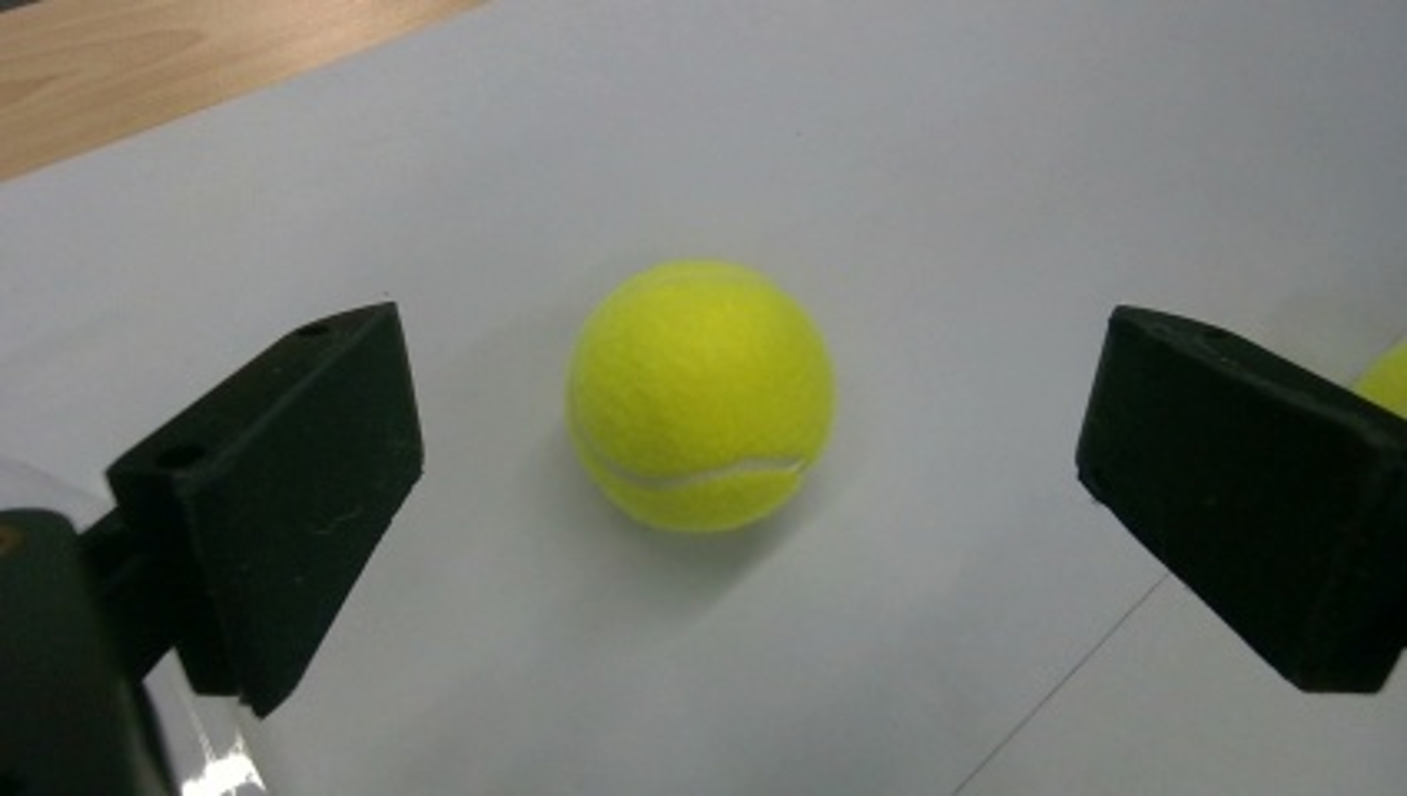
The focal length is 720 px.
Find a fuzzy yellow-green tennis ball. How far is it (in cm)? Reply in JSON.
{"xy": [701, 389], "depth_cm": 15.0}
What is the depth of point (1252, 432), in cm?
7.0
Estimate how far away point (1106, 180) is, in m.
0.275
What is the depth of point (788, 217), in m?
0.247
